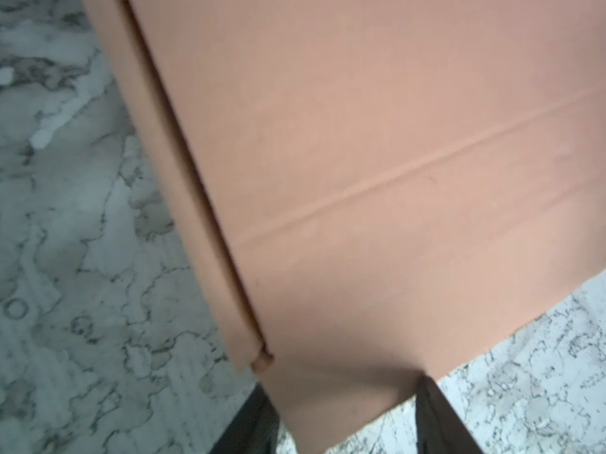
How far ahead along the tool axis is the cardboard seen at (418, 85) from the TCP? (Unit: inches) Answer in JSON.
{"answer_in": 0.6}

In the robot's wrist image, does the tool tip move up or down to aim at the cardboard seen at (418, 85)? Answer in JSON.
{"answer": "up"}

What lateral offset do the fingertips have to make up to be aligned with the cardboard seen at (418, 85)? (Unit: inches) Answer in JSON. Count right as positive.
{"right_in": 0.7}

